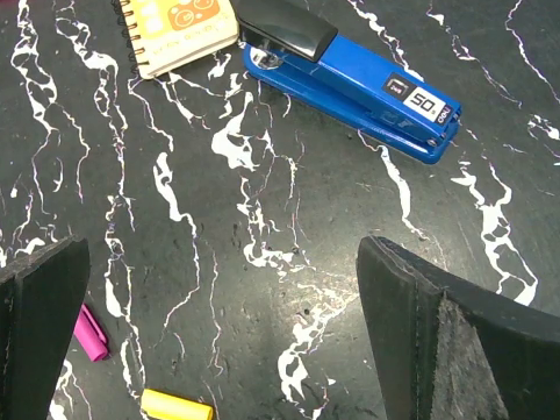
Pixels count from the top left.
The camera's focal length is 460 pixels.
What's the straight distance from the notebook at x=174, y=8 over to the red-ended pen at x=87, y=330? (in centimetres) Approximately 23.9 cm
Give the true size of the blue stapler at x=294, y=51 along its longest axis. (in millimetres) Approximately 146 mm
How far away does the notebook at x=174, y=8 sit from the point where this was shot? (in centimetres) Approximately 34.7 cm
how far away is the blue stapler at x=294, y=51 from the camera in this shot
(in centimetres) Approximately 26.4 cm
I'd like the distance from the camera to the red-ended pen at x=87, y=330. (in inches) Approximately 11.4 in
